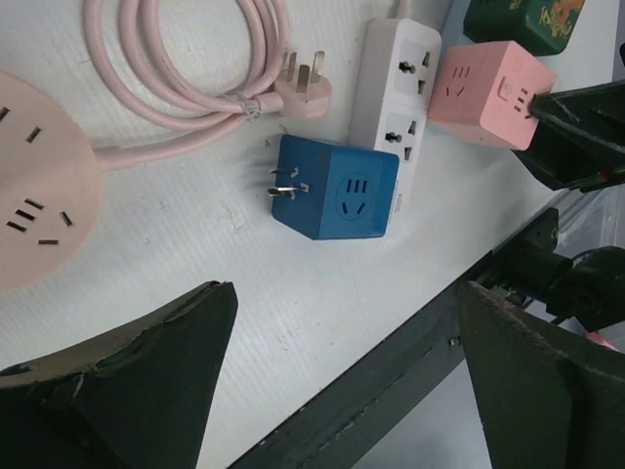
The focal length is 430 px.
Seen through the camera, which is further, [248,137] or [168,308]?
[248,137]

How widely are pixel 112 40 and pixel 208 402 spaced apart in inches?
7.46

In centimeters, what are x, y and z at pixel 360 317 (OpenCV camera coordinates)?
(4.5, 7.7, 39.6)

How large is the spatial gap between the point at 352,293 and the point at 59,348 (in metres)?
0.22

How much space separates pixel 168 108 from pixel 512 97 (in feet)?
0.74

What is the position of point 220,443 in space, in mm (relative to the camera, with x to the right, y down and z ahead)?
(-74, 166, 346)

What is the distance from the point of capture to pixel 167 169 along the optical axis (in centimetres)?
26.2

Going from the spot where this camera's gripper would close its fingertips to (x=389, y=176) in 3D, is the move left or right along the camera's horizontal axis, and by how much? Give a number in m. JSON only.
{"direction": "right", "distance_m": 0.041}

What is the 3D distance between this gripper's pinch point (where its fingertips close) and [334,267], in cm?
21.0

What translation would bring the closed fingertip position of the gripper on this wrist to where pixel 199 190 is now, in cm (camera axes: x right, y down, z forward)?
(-8.0, -4.7, 12.7)

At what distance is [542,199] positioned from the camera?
1.722 ft

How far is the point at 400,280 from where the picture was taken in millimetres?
412

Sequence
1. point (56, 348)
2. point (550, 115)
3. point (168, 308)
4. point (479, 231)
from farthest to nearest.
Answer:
point (479, 231), point (550, 115), point (56, 348), point (168, 308)

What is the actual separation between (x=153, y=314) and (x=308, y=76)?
0.625 feet

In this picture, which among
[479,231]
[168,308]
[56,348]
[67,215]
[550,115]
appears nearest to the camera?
[168,308]

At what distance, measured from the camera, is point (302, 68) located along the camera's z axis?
0.834 ft

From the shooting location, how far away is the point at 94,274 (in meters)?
0.26

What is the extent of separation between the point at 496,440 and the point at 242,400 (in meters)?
0.27

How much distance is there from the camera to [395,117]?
0.31 meters

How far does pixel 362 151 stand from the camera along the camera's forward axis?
266 mm

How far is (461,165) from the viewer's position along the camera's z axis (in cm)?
41.1

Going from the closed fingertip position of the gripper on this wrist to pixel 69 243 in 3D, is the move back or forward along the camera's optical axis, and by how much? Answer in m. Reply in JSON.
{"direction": "forward", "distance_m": 0.070}

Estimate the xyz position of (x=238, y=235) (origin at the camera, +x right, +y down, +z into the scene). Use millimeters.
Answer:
(-51, 1, 301)

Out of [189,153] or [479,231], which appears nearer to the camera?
[189,153]

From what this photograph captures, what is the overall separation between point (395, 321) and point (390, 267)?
0.215 feet

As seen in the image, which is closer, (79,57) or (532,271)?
(79,57)

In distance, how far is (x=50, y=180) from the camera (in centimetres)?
20.6
